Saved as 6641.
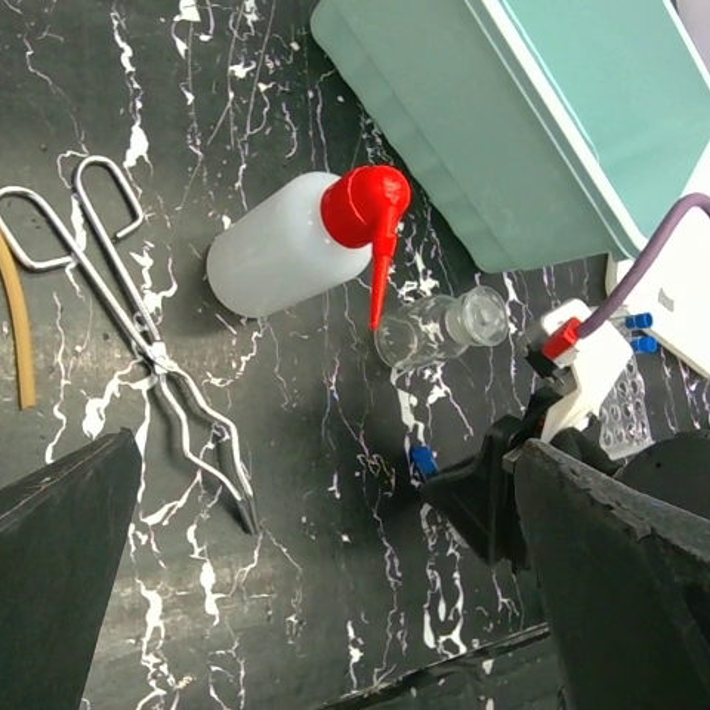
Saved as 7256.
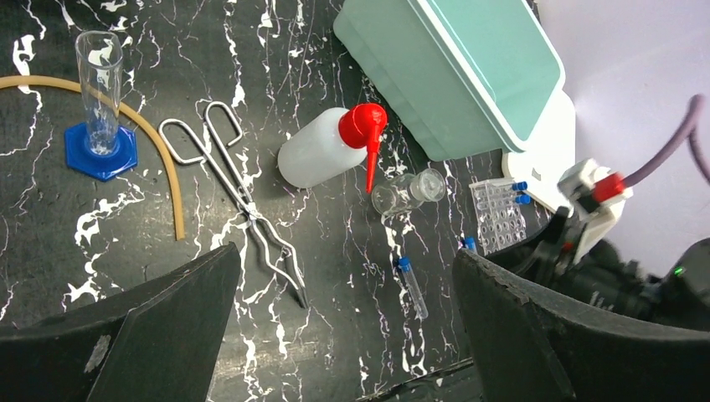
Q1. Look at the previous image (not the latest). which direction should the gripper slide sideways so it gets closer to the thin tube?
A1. right

